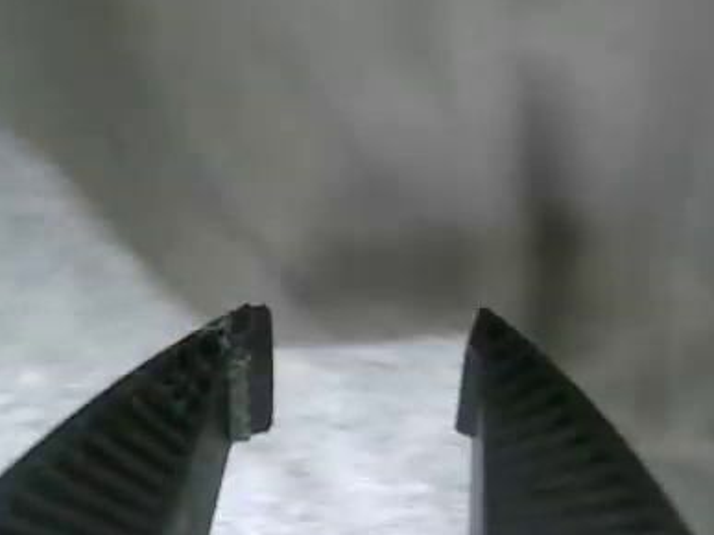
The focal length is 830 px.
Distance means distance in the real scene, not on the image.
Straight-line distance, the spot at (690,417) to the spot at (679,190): 0.06 metres.
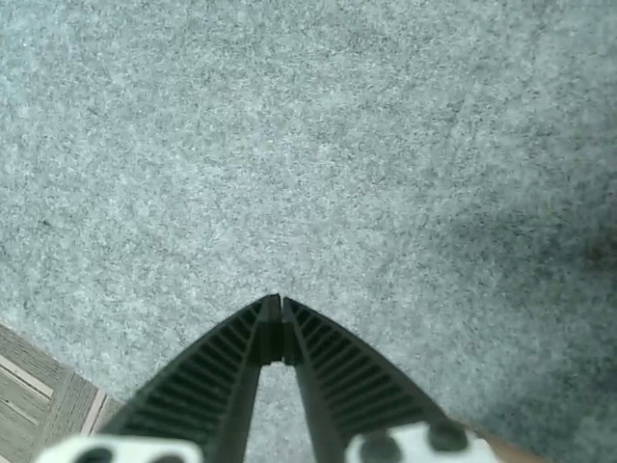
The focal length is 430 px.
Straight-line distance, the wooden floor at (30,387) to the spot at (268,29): 1.19 metres.
